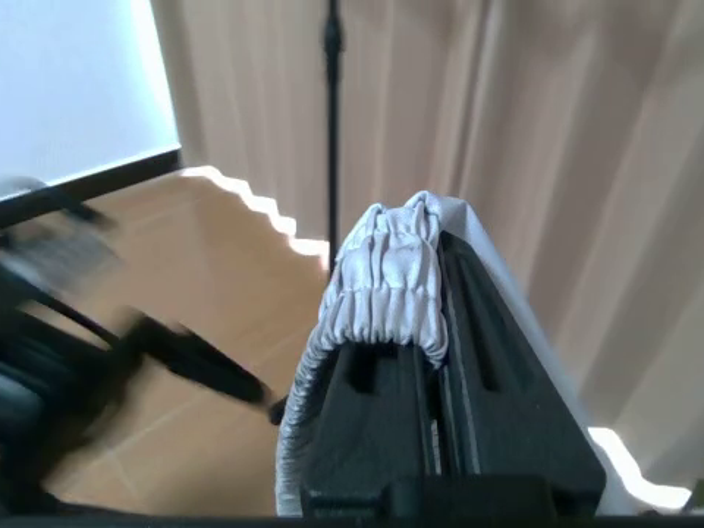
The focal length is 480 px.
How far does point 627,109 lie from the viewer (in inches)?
26.85

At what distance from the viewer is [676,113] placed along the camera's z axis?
652mm

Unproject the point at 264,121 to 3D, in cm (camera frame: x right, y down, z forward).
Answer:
(-22.4, -37.1, 125.1)

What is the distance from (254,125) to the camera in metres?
1.315

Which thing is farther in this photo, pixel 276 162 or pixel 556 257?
pixel 276 162

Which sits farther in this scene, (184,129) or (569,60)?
(184,129)

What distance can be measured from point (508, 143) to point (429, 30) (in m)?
0.242

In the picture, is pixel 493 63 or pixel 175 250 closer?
pixel 493 63

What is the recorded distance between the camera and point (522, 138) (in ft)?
2.708

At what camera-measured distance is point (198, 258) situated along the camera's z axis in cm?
149.3

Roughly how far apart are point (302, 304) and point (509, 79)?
0.803m

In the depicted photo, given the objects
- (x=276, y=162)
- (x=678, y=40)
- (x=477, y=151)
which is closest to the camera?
(x=678, y=40)

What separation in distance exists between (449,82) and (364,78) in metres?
0.215

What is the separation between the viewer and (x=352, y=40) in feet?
3.220

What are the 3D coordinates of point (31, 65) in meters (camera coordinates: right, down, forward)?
(-0.992, -0.618, 1.535)

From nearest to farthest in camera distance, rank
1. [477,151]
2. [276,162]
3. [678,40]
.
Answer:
[678,40], [477,151], [276,162]

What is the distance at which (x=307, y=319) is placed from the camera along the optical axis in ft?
4.237

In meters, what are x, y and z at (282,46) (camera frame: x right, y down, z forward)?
(-0.154, -0.488, 1.074)

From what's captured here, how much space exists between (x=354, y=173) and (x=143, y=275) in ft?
2.380

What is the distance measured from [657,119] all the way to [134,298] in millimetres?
1313

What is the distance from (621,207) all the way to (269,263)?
3.267 ft

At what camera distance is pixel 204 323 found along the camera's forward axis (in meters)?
1.294

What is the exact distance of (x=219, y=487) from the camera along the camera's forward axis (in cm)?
95.7
